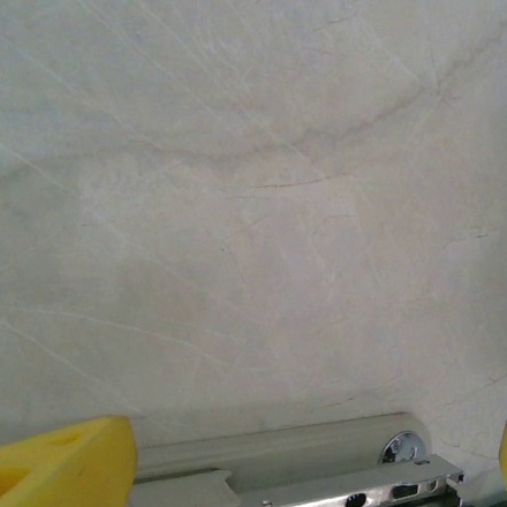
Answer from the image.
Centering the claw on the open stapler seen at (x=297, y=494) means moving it 0.006 meters left and 0.061 meters down.
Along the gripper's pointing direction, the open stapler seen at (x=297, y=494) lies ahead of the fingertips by 0.034 meters.
